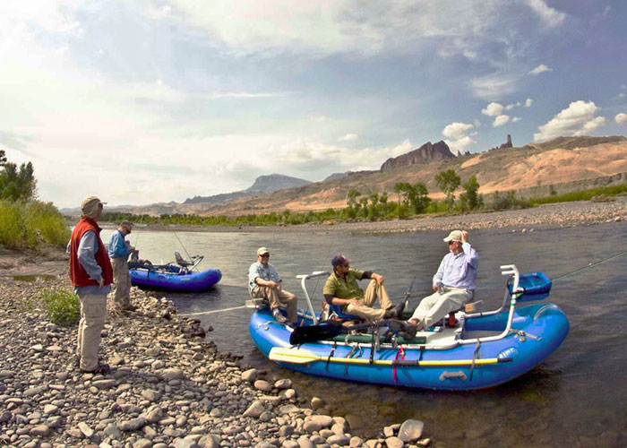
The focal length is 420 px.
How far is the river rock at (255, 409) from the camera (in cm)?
579.3
